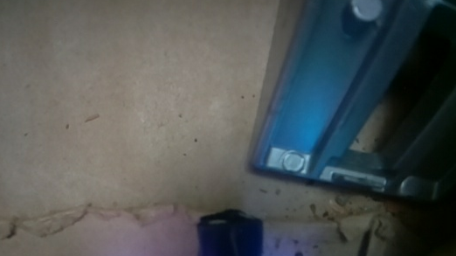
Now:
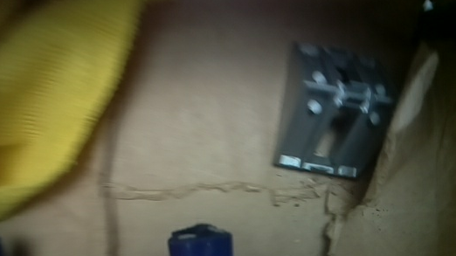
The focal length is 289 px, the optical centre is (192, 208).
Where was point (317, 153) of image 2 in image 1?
[354, 144]
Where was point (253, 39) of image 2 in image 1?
out of view
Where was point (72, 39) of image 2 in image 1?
out of view
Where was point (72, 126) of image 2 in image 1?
out of view
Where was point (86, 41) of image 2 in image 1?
out of view
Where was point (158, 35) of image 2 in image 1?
out of view
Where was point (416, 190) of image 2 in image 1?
out of view
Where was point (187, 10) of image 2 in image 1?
out of view
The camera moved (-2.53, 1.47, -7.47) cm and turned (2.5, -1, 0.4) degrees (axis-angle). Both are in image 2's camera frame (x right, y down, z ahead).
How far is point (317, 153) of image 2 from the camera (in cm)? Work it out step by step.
In image 1: (354, 144)
Lens distortion: small
With the camera's turn undone = (354, 144) rotated by (-2.5, 1, -0.4) degrees = (359, 155)
Disparity in x = 359 - 317 = 42 px
Pixels from centre = 359 - 192 = 167 px
Depth = (focal length × move right - pixels from centre × move ahead) / disparity = (289 × (-2.53) - 167 × (-7.47)) / 42 = (-731.17 - (-1247.49)) / 42 = 516.32 / 42 = 12.3 cm
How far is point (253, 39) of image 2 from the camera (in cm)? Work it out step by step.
In image 1: out of view, so can't triangulate
Estimated depth ≈ 14.3 cm
